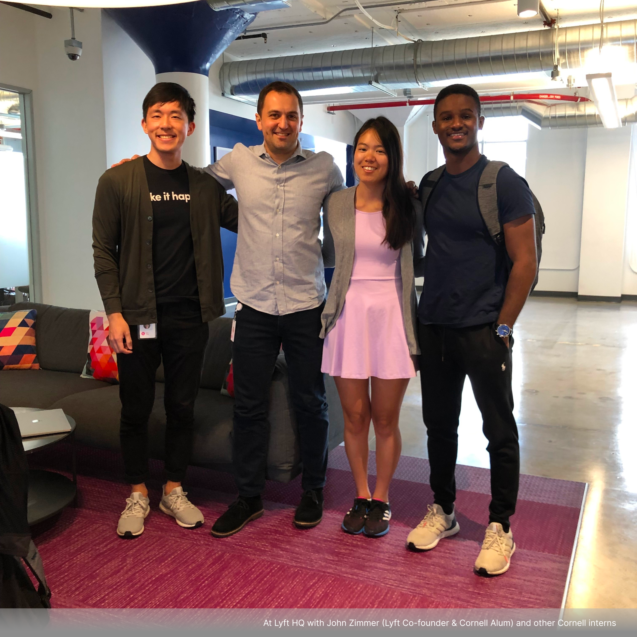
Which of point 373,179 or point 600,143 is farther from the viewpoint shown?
point 600,143

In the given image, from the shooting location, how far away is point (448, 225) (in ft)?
7.25

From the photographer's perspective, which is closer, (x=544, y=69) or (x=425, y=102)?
(x=544, y=69)

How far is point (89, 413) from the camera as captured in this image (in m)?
3.05

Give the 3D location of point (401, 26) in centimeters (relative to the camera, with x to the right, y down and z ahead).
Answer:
(94, -330, 703)

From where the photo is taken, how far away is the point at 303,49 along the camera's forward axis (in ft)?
26.7

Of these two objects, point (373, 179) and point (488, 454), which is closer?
point (373, 179)

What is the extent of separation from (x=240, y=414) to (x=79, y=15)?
485 cm

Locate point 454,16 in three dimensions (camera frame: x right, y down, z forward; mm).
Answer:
(1466, -3247, 6688)

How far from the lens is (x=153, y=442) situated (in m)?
2.88

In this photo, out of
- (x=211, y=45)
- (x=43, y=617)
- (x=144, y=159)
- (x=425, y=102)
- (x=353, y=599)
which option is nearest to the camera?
(x=43, y=617)

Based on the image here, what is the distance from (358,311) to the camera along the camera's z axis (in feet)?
7.89

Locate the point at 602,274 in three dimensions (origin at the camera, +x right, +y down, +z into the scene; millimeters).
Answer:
(5008, -784, 10969)

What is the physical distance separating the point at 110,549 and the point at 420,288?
1044cm

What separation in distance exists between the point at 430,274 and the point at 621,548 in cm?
142

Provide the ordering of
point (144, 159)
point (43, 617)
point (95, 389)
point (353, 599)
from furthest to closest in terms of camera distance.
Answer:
point (95, 389) > point (144, 159) > point (353, 599) > point (43, 617)

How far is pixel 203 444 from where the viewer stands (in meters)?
2.79

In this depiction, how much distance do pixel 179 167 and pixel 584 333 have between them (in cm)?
665

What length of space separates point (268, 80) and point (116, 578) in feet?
20.9

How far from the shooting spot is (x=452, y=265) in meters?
2.21

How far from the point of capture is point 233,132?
8.34 metres

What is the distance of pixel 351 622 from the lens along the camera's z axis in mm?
1969

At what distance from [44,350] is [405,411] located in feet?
8.26
